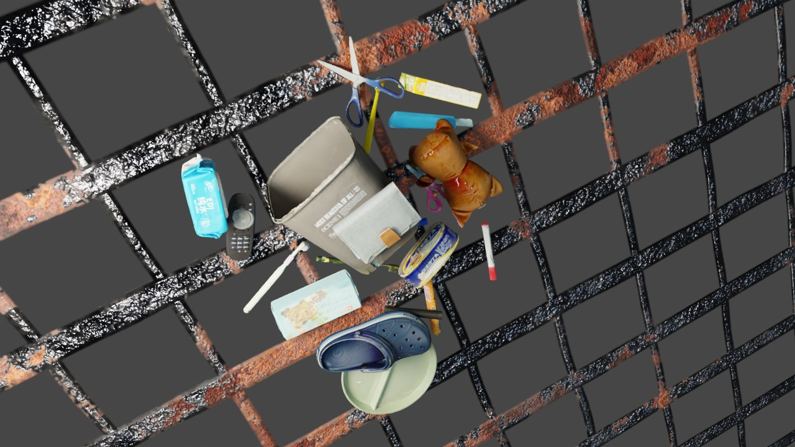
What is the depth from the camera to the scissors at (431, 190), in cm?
119.4
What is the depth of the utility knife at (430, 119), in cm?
114.9
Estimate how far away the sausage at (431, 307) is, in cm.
129.5
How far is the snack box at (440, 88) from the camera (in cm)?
109.4
